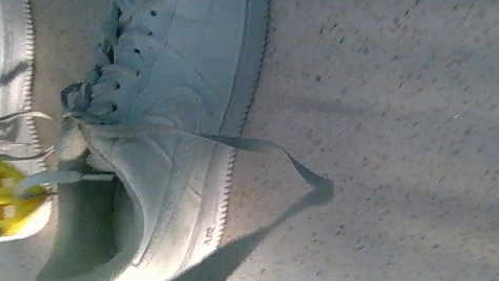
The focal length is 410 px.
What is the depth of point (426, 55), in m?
0.244
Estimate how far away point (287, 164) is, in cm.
29.1
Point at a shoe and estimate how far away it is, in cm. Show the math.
Location: (182, 50)
Edge pixels: (63, 98), (225, 135)
Span in pixels = √((225 − 63)² + (135 − 98)²) = 166 px
True span ≈ 10.2 cm
Depth = focal length × true span / span in pixels = 410 × 10.2 / 166 = 25.2 cm
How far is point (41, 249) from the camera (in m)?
0.423
